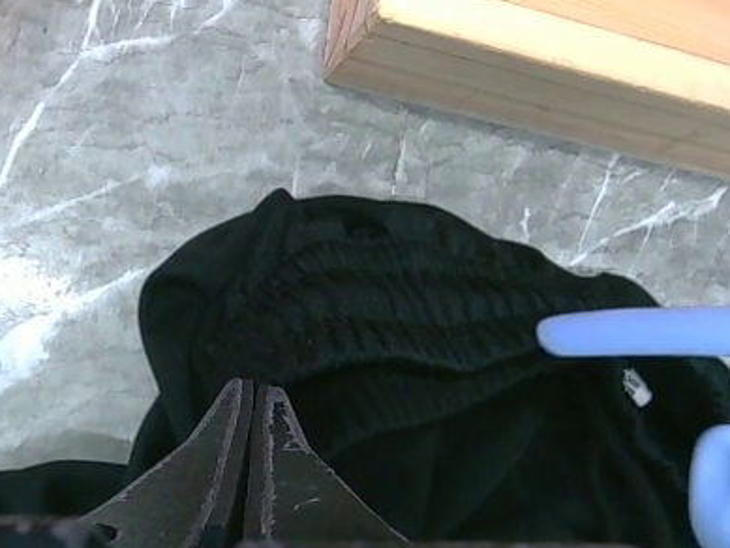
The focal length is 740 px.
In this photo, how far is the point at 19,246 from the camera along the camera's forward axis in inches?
8.48

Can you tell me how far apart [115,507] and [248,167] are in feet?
0.578

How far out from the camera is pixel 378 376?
21.0cm

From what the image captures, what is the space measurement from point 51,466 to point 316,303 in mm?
90

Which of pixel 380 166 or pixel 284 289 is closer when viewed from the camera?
pixel 284 289

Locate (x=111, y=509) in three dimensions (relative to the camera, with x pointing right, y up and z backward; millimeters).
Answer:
(-29, -27, -80)

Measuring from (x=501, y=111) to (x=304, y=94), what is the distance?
0.070m

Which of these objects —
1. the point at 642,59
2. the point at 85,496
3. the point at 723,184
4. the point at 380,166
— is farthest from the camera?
the point at 723,184

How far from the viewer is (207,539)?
0.070 m

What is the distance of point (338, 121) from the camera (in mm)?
259

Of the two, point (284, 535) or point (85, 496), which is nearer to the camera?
point (284, 535)

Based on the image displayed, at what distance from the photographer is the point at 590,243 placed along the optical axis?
11.41 inches

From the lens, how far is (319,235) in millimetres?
228

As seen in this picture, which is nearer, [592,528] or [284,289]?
[284,289]

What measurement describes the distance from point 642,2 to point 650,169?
0.216 ft

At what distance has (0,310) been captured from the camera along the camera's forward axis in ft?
0.692

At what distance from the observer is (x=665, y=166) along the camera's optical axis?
306 mm

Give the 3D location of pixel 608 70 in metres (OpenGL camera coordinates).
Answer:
(0.074, 0.062, -0.237)

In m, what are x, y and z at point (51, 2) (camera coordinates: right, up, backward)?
(-0.100, 0.086, -0.228)

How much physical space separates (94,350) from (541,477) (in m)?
0.151

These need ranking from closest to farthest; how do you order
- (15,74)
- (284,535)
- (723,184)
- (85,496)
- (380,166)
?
(284,535) → (85,496) → (15,74) → (380,166) → (723,184)

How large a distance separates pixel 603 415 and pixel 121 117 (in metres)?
0.187

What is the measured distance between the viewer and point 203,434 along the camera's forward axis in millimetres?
108
